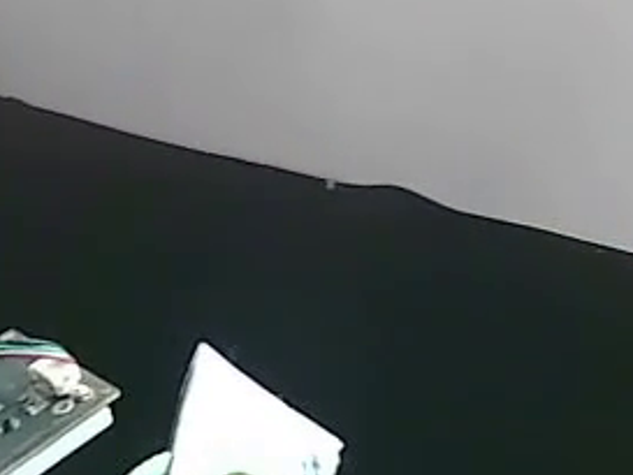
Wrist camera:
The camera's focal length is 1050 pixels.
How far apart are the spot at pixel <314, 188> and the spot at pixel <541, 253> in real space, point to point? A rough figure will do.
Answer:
~0.18 m
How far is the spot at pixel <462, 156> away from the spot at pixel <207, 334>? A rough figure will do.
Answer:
~0.20 m
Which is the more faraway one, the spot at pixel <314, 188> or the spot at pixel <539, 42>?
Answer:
the spot at pixel <314, 188>
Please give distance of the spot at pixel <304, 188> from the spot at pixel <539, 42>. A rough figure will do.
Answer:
~0.22 m
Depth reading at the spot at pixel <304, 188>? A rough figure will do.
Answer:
~0.76 m
